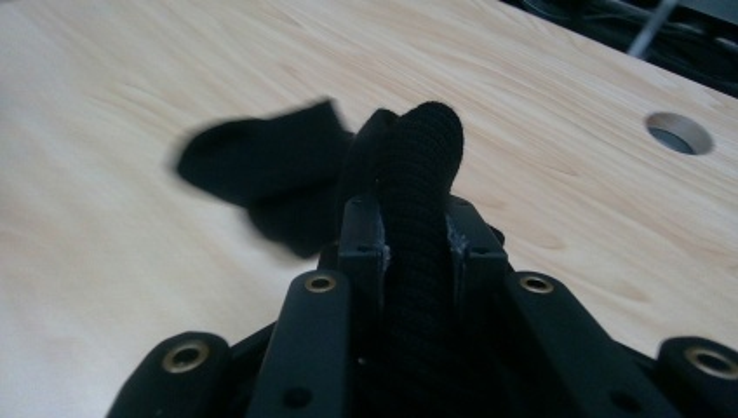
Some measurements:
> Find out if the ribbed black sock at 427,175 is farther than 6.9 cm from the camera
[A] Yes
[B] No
A
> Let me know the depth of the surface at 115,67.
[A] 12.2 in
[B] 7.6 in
A
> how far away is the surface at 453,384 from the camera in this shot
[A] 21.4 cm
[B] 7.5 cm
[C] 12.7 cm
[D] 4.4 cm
B
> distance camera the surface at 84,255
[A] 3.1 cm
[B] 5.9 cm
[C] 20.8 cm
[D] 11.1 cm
C
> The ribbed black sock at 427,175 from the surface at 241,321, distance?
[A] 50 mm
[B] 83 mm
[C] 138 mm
C
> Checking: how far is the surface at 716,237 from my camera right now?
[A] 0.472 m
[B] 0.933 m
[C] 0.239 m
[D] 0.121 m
C
